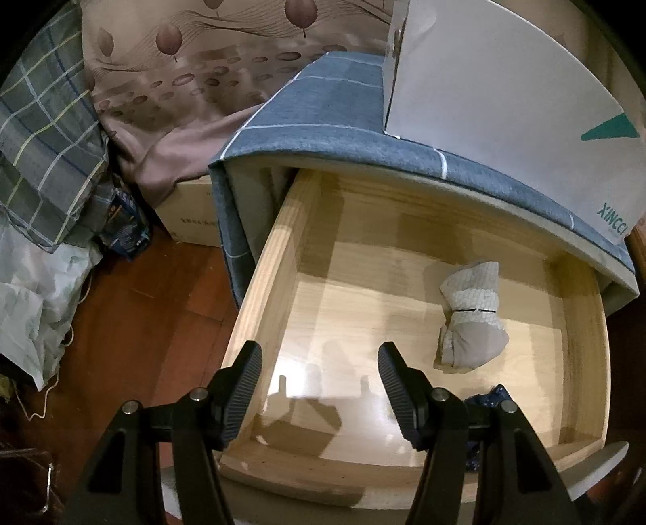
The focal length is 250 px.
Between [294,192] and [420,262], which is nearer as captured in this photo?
[294,192]

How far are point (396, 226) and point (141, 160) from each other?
0.639 m

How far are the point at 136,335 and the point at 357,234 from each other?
60.4cm

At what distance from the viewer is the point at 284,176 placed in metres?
0.199

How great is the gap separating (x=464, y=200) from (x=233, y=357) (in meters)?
0.162

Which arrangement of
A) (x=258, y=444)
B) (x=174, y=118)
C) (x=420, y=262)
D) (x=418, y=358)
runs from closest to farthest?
(x=258, y=444), (x=418, y=358), (x=420, y=262), (x=174, y=118)

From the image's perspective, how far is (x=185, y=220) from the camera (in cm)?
53.8

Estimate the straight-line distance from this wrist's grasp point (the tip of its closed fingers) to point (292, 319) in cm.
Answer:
9.1

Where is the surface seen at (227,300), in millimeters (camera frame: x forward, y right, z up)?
(560, -218, -53)

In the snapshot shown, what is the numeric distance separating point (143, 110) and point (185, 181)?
0.256m

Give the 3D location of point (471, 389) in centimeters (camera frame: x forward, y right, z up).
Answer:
(19.1, 14.8, -10.7)

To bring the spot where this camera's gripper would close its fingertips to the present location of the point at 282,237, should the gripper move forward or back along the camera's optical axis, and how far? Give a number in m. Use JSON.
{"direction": "forward", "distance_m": 0.044}

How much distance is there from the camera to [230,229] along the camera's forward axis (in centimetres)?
19.0

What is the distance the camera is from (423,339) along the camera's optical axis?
215mm

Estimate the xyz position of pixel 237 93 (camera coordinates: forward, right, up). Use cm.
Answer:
(38.9, -17.1, 38.5)

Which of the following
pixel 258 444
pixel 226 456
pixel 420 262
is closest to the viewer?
pixel 226 456

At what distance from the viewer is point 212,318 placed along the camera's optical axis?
537mm

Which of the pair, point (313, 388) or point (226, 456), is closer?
point (226, 456)

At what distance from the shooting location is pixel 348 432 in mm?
176

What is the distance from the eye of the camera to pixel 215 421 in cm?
6.4

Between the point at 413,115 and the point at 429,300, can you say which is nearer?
the point at 413,115

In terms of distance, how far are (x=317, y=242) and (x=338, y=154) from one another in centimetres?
14.2

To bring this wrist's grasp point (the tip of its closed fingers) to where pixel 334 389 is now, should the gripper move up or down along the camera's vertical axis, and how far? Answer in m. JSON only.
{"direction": "down", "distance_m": 0.058}

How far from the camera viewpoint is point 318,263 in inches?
9.69

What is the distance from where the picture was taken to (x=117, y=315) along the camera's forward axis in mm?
529

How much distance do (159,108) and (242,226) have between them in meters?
0.506

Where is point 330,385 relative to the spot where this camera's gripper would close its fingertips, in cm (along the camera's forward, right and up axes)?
(6.4, 0.9, -5.5)
